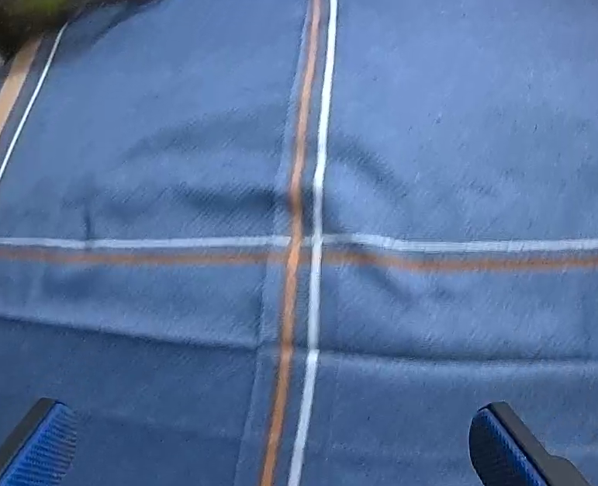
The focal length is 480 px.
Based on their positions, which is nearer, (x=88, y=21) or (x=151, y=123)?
(x=151, y=123)

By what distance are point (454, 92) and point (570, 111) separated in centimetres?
5.7

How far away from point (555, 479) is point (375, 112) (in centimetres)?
17.4

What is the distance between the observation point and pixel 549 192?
0.588 feet

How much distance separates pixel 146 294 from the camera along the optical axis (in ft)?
0.662

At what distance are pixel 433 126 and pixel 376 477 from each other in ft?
0.484

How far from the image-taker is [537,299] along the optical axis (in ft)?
0.542

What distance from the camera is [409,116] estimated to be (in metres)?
0.208

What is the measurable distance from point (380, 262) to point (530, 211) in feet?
0.218

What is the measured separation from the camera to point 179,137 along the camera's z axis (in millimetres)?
232

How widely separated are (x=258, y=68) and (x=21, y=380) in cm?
20.2

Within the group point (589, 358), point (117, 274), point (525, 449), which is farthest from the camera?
point (117, 274)

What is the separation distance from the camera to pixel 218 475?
0.541 ft

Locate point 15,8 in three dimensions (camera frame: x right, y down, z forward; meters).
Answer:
(-0.218, -0.188, 0.293)

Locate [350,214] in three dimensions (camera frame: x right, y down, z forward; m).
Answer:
(0.021, -0.012, 0.195)

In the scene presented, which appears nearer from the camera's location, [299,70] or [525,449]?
[525,449]

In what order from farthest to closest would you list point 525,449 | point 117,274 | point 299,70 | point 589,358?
point 299,70, point 117,274, point 589,358, point 525,449

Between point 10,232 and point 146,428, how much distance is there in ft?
0.480

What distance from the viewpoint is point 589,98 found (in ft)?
0.623

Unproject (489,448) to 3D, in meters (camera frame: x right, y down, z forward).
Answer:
(0.046, 0.048, 0.099)

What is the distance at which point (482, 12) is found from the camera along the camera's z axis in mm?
223

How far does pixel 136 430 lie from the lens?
178 mm

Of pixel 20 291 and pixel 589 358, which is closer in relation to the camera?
pixel 589 358
